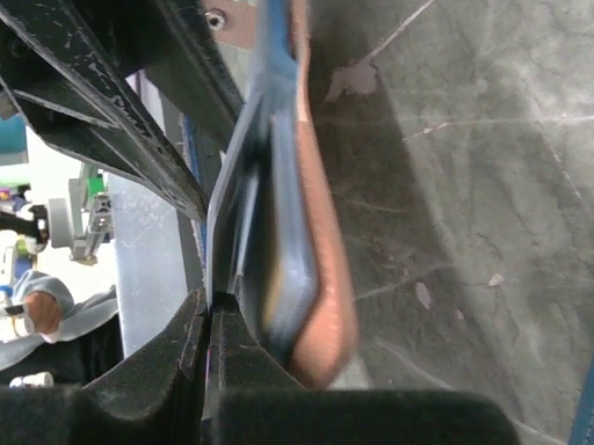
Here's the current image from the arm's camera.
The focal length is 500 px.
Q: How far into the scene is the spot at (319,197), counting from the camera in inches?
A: 4.7
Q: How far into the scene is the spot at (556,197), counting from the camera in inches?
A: 5.0
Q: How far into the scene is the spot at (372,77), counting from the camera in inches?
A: 7.2
